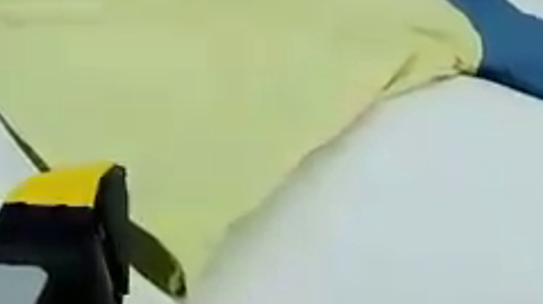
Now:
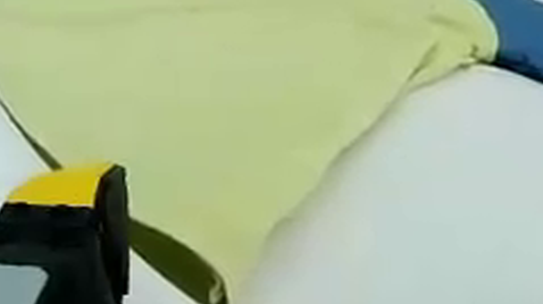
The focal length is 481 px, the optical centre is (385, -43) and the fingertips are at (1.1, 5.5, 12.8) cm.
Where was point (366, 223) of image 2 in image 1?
[336, 222]
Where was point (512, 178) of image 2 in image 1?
[492, 184]
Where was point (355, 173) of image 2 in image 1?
[329, 175]
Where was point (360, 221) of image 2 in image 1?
[329, 220]
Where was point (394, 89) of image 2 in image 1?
[369, 97]
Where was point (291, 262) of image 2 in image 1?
[259, 256]
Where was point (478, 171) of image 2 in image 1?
[457, 177]
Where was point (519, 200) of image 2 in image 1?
[499, 206]
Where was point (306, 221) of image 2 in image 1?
[275, 218]
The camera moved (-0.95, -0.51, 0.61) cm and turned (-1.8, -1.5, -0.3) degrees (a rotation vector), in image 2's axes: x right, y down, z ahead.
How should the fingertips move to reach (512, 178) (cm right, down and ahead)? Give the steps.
Match in image 1: (492, 184)
Lens distortion: too large to triangulate
Depth ≈ 19.3 cm
Right of the camera ≈ 5.7 cm
Down from the camera ≈ 9.8 cm
From the fingertips = (right, down, depth) − fingertips = (5.7, 9.8, 19.3) − (1.1, 5.5, 12.8) = (4.6, 4.3, 6.5) cm
If I closed now, would that point be between the fingertips? no
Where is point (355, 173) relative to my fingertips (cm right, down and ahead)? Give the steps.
Match in image 1: (329, 175)
Lens distortion: too large to triangulate
Depth ≈ 18.9 cm
Right of the camera ≈ -1.3 cm
Down from the camera ≈ 9.2 cm
From the fingertips = (right, down, depth) − fingertips = (-1.3, 9.2, 18.9) − (1.1, 5.5, 12.8) = (-2.4, 3.7, 6.1) cm
If I closed now, would that point be between the fingertips? no
